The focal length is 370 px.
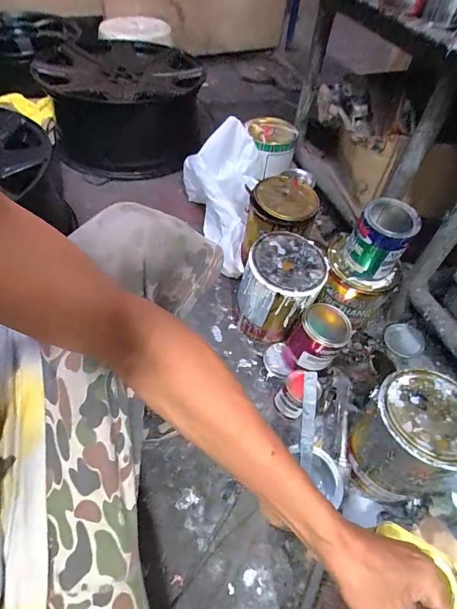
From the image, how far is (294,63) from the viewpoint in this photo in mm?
1948

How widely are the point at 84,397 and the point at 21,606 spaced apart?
17.1cm

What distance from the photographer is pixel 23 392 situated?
351 mm

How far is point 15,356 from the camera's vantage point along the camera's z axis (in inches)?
14.10

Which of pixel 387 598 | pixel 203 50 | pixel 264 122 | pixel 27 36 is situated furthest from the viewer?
pixel 203 50

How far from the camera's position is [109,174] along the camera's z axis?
1225mm

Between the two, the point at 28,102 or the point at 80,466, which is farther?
the point at 28,102

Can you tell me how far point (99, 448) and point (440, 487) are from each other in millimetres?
698

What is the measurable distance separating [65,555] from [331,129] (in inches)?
46.89

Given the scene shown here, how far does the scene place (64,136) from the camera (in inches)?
50.36

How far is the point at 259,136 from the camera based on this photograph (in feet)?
3.487

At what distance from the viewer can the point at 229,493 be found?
67.8 cm

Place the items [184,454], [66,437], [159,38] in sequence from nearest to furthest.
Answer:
[66,437]
[184,454]
[159,38]

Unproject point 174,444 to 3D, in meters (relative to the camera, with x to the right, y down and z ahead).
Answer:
(-0.107, 0.276, 0.726)

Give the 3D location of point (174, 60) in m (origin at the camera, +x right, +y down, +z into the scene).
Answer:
(-0.199, -0.903, 1.363)

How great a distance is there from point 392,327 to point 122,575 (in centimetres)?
83.2

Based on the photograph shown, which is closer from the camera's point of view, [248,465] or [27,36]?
[248,465]

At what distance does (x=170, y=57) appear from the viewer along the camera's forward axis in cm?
135.8

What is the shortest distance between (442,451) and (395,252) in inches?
13.81

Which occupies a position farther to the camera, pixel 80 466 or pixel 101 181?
pixel 101 181

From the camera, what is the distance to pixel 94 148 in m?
1.268

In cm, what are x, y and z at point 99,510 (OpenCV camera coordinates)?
(-11.4, 18.2, 32.5)

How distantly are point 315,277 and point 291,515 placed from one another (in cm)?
51.1
